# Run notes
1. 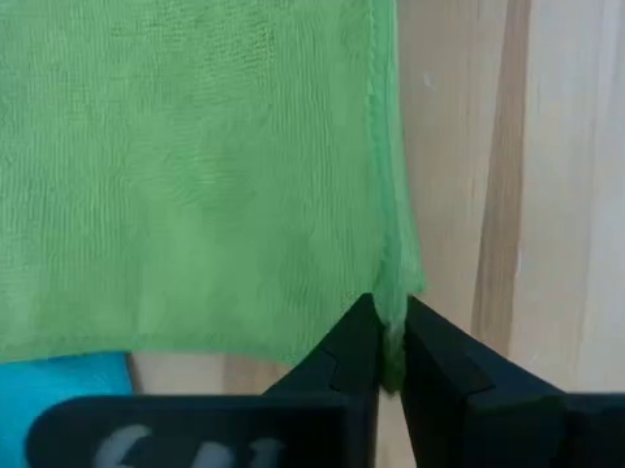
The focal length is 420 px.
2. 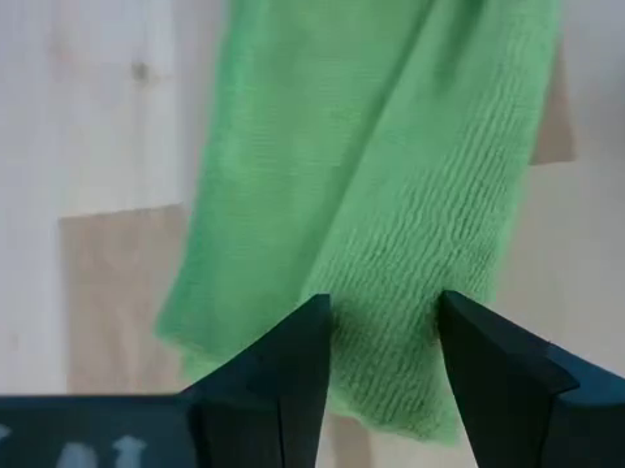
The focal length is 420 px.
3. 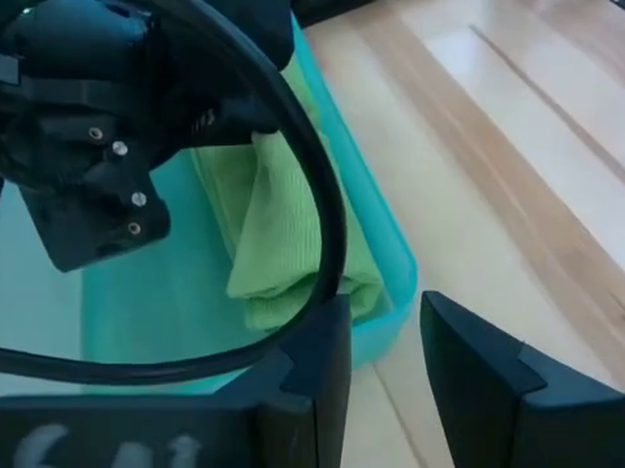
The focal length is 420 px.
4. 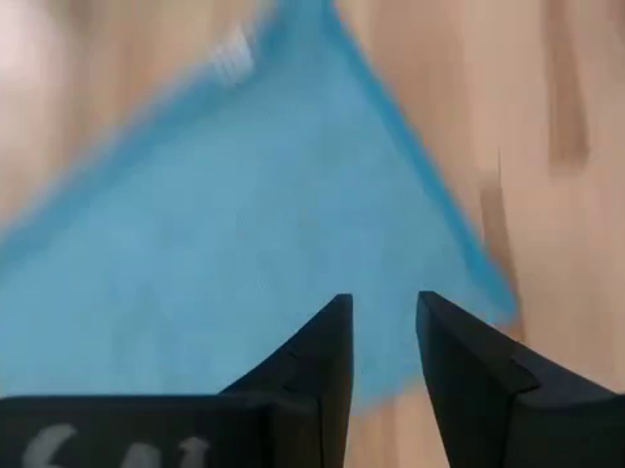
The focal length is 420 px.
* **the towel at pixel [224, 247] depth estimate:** 0.221 meters
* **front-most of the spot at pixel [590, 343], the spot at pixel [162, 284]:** The spot at pixel [590, 343]
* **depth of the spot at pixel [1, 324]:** 0.281 meters
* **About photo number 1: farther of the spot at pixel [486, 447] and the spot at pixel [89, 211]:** The spot at pixel [89, 211]
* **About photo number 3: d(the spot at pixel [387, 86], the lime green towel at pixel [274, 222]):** 0.172 meters
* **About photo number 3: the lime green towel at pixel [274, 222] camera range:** 0.197 meters
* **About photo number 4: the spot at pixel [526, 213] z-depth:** 0.167 meters
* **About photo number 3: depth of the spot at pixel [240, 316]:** 0.232 meters
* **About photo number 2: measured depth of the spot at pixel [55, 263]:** 0.150 meters
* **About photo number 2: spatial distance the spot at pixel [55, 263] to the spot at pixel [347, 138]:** 0.108 meters
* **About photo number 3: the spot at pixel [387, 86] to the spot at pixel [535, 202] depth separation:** 0.076 meters
